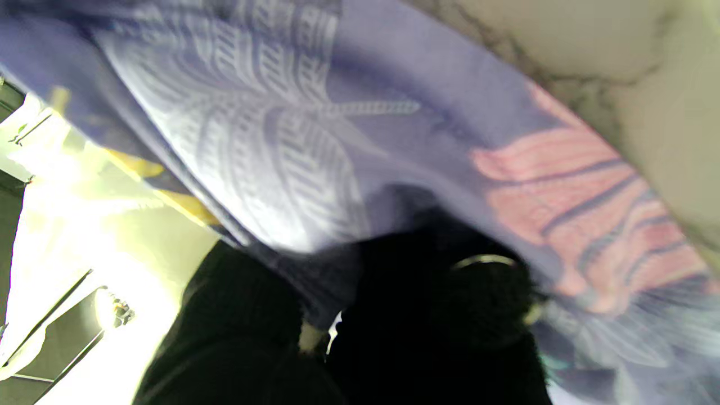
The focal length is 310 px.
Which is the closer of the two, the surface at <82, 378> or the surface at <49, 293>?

surface at <82, 378>

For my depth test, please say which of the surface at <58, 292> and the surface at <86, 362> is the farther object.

surface at <58, 292>

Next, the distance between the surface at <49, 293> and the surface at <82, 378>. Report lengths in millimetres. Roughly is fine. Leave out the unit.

617

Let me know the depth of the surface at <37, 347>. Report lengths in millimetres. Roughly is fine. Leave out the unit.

1053

